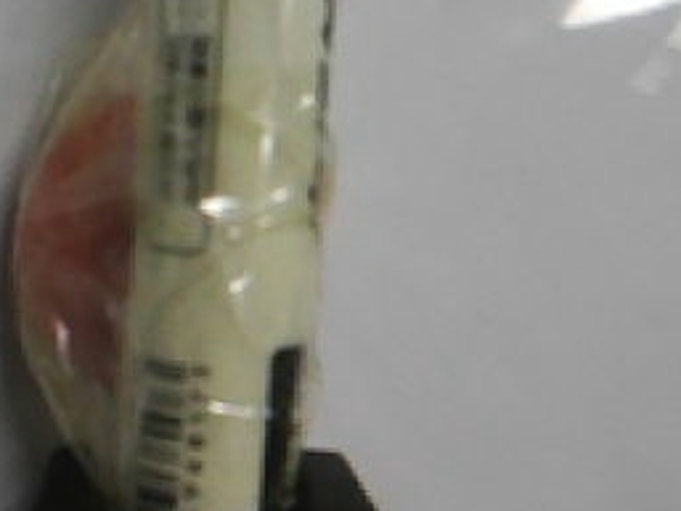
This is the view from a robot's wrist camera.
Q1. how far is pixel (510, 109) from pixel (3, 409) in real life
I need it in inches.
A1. 2.6 in

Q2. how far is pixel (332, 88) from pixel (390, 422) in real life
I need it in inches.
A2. 1.5 in

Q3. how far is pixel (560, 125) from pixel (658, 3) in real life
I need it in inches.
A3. 0.7 in

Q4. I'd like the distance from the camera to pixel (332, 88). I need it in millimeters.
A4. 140 mm

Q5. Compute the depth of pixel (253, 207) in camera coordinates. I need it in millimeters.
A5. 102 mm

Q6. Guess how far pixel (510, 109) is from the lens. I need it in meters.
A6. 0.151 m

